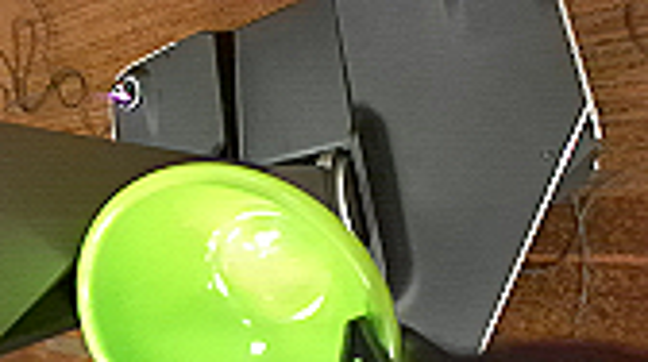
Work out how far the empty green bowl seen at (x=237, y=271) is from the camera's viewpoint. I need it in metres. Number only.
0.157
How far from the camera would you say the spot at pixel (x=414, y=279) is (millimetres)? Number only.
366
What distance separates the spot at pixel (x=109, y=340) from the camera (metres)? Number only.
0.132
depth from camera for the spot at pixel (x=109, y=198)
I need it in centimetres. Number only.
15.5
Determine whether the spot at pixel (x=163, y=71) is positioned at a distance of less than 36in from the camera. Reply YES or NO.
YES
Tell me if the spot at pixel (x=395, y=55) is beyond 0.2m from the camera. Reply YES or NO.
YES
